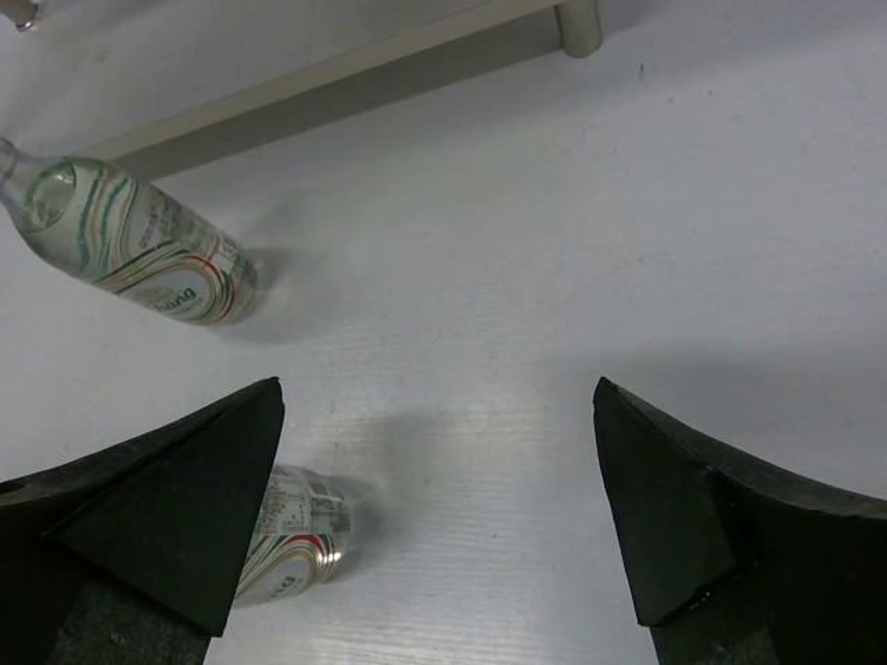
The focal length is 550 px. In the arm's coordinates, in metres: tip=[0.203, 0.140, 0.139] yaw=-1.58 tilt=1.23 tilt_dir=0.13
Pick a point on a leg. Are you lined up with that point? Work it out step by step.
Leg: pixel (589, 38)
Spot straight below the gripper: (546, 452)
Offset right in the image ≈ 0.041 m
Offset up in the image ≈ 0.242 m
Image right, in the arm's axes = (cos(yaw), sin(yaw)) = (cos(-1.58), sin(-1.58)) = (-0.009, -1.000)
Image up, in the arm's axes = (-sin(yaw), cos(yaw)) = (1.000, -0.009)
Move = offset right × image right + offset up × image up = 0.041 × (-0.009, -1.000) + 0.242 × (1.000, -0.009) = (0.242, -0.043) m
Goal = tip + move = (0.203, 0.140) + (0.242, -0.043) = (0.445, 0.097) m
Length of the move = √(0.242² + (-0.043)²) = 0.246 m
Lined up (within 0.02 m)? 0.246 ≥ 0.02, so no
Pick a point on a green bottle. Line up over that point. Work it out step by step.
Green bottle: pixel (100, 225)
Spot straight below the gripper: (546, 452)
Offset right in the image ≈ -0.185 m
Offset up in the image ≈ 0.100 m
Image right, in the arm's axes = (cos(yaw), sin(yaw)) = (cos(-1.58), sin(-1.58)) = (-0.009, -1.000)
Image up, in the arm's axes = (-sin(yaw), cos(yaw)) = (1.000, -0.009)
Move = offset right × image right + offset up × image up = -0.185 × (-0.009, -1.000) + 0.100 × (1.000, -0.009) = (0.102, 0.184) m
Goal = tip + move = (0.203, 0.140) + (0.102, 0.184) = (0.305, 0.324) m
Length of the move = √(0.102² + 0.184²) = 0.210 m
Lined up before moving (within 0.02 m)? 0.210 ≥ 0.02, so no
